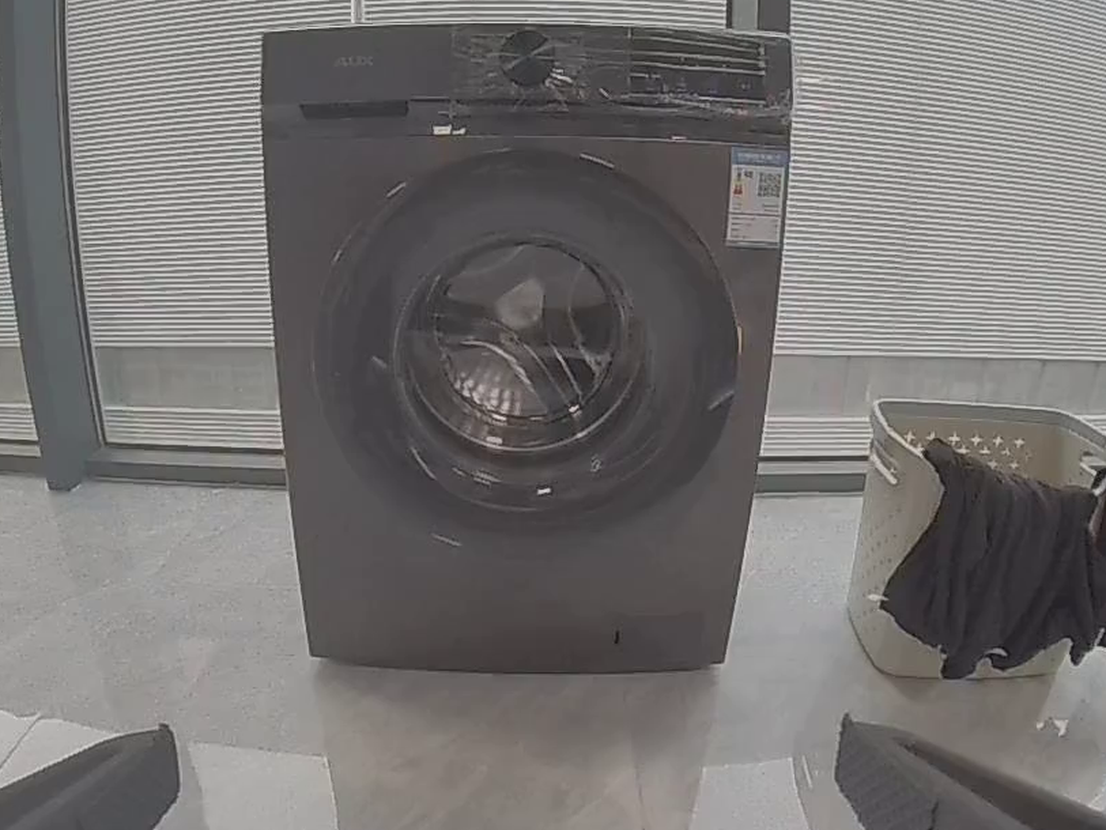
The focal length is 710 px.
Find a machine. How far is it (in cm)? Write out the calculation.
Pixel: (524, 233)
Edge pixels: (276, 349), (772, 349)
Size in the image = 772 - 276 = 496 px
Actual size ≈ 57.3 cm
Depth = focal length · actual size / size in the image = 710 · 57.3 / 496 = 82.0 cm
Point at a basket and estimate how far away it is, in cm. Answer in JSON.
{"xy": [1031, 444], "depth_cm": 96.8}
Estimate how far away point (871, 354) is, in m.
1.457
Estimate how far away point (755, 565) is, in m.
1.206
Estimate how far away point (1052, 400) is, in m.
1.473
